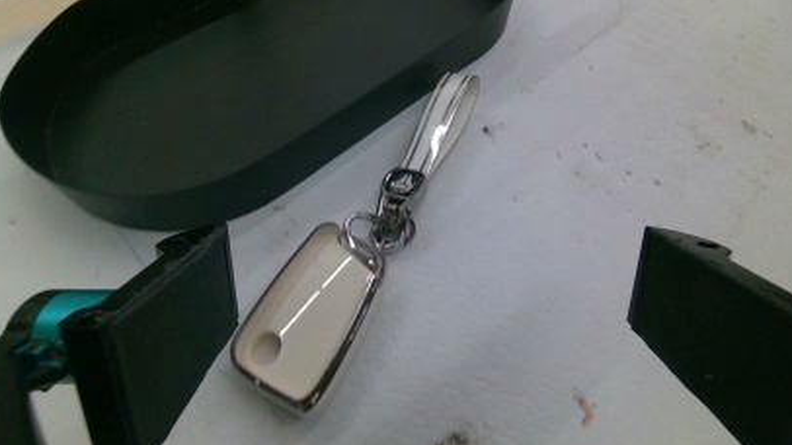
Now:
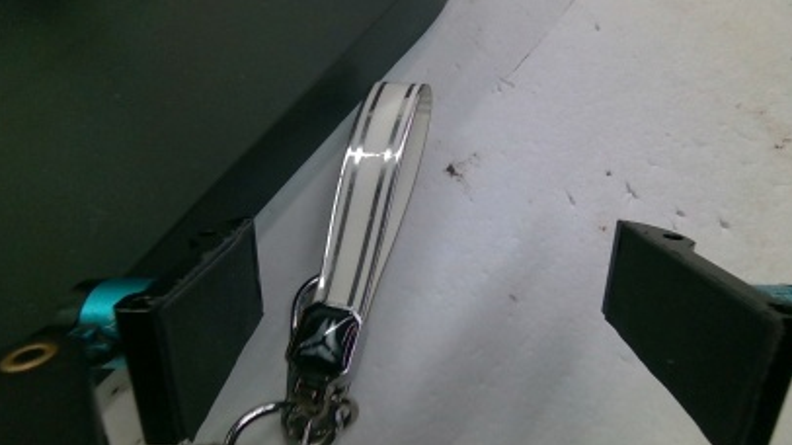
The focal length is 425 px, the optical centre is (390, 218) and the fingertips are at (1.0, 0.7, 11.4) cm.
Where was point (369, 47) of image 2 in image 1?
[445, 54]
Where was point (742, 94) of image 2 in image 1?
[681, 115]
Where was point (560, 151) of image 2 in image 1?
[556, 129]
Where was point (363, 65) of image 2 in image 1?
[440, 64]
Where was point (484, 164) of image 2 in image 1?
[507, 130]
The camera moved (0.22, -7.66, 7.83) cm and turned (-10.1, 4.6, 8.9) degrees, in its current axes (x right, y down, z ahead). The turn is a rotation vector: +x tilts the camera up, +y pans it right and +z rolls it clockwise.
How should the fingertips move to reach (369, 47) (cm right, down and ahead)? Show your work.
Same point in image 1: (445, 54)
Lens distortion: small
Corrected for the turn = (445, 54) rotated by (10.1, -4.6, -8.9) degrees = (380, -43)
Parallax in y = -43 - 47 = -90 px
Pixels from centre = -43 - 218 = -261 px
Depth = (focal length × move down - pixels from centre × move ahead) / parallax = (425 × (-7.66) - (-261) × 7.83) / (-90) = (-3255.5 - (-2043.63)) / (-90) = -1211.87 / (-90) = 13.5 cm
Right of the camera = (x - centre x) × depth / focal length = (369 - 390) × 13.5 / 425 = -0.7 cm
Down from the camera = (y - centre y) × depth / focal length = (47 - 218) × 13.5 / 425 = -5.4 cm
Offset = (right, down, depth) - fingertips = (-0.7, -5.4, 13.5) - (1.0, 0.7, 11.4) = (-1.7, -6.1, 2.1) cm
If I closed now, would that point be between the fingertips? no
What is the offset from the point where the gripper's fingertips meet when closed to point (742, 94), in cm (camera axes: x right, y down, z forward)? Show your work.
Same point in image 1: (681, 115)
Lens distortion: small
Corrected for the turn = (681, 115) rotated by (10.1, -4.6, -8.9) degrees = (626, -4)
Parallax in x = 626 - 742 = -116 px
Pixels from centre = 626 - 390 = 236 px
Depth = (focal length × move right - pixels from centre × move ahead) / parallax = (425 × 0.22 - 236 × 7.83) / (-116) = (93.5 - 1847.88) / (-116) = -1754.38 / (-116) = 15.1 cm
Right of the camera = (x - centre x) × depth / focal length = (742 - 390) × 15.1 / 425 = 12.5 cm
Down from the camera = (y - centre y) × depth / focal length = (94 - 218) × 15.1 / 425 = -4.4 cm
Offset = (right, down, depth) - fingertips = (12.5, -4.4, 15.1) - (1.0, 0.7, 11.4) = (11.5, -5.1, 3.7) cm
If I closed now, would that point be between the fingertips? no
